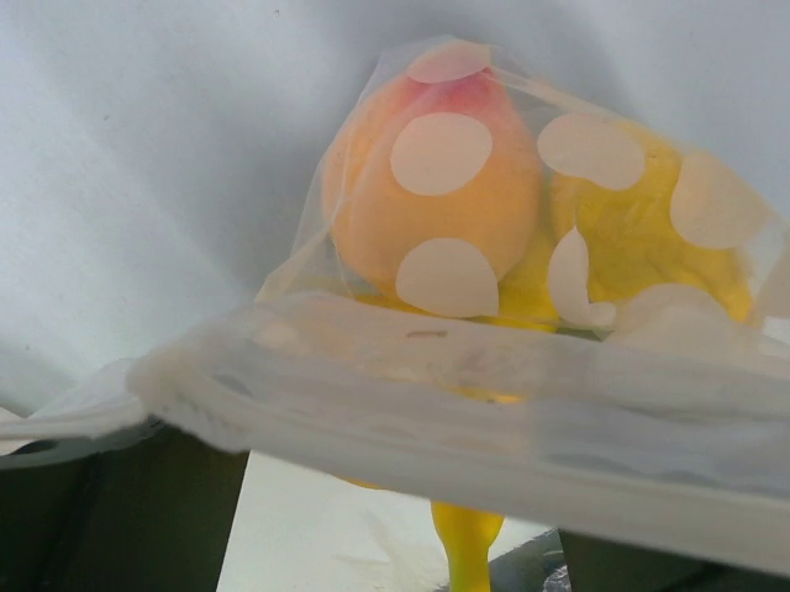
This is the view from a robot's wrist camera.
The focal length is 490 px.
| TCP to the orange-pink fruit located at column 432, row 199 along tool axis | 2 centimeters |
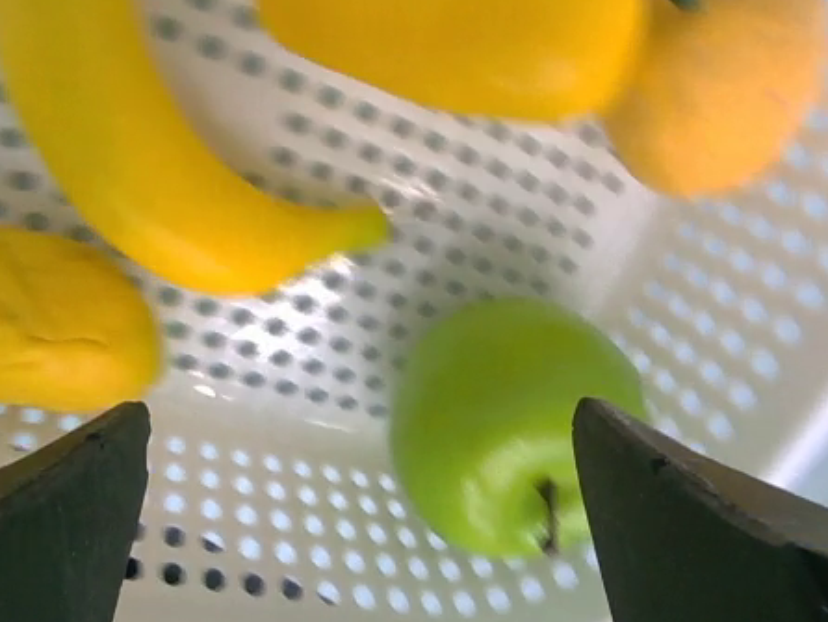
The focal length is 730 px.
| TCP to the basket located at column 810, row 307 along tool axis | 5 centimeters |
